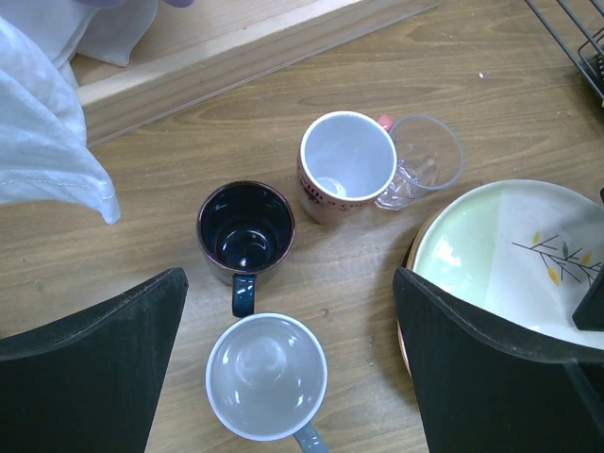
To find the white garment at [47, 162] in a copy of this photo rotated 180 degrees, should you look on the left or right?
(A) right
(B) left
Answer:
(A)
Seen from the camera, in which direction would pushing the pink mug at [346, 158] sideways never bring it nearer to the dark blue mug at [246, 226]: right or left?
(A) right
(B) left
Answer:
(A)
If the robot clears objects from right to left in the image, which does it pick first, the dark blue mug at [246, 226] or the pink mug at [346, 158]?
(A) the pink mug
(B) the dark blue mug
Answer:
(A)
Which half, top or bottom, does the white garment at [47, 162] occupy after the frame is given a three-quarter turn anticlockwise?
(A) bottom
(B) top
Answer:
(B)
